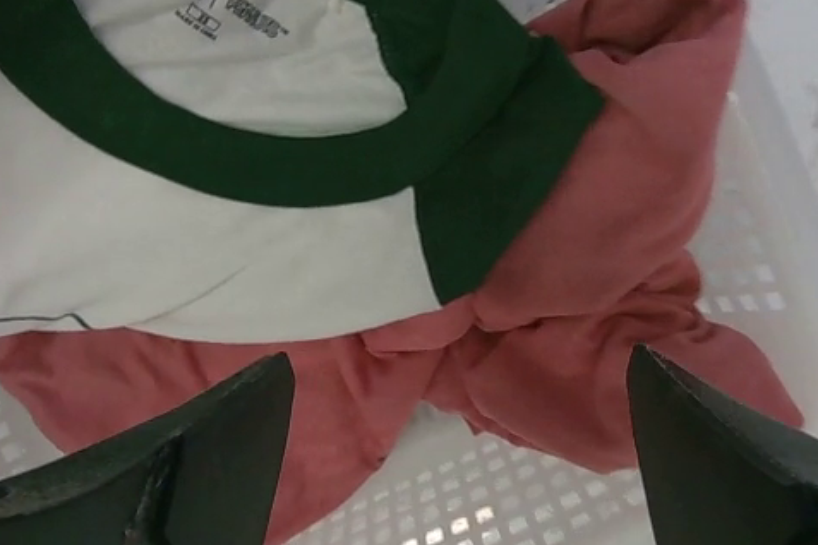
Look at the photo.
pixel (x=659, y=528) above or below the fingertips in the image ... Below.
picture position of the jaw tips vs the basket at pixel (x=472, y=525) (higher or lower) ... Higher.
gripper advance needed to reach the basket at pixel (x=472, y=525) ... 10 millimetres.
